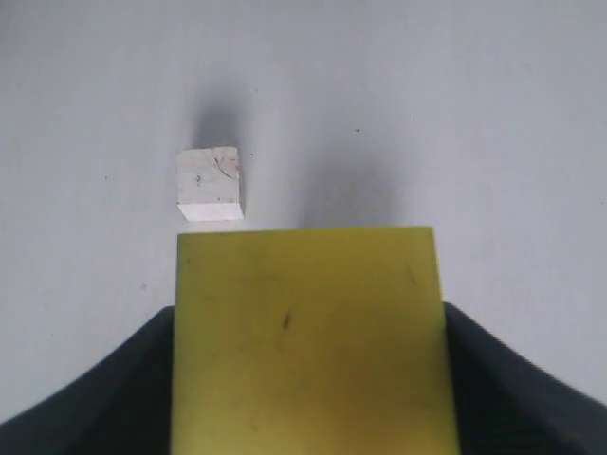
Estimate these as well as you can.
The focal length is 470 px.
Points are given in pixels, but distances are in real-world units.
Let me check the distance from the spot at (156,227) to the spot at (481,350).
roughly 28.4 centimetres
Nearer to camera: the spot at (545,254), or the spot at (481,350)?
Going with the spot at (481,350).
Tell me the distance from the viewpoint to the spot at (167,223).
The spot at (167,223) sits about 33.7 centimetres away.
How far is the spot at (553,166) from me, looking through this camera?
36.1 centimetres, roughly.
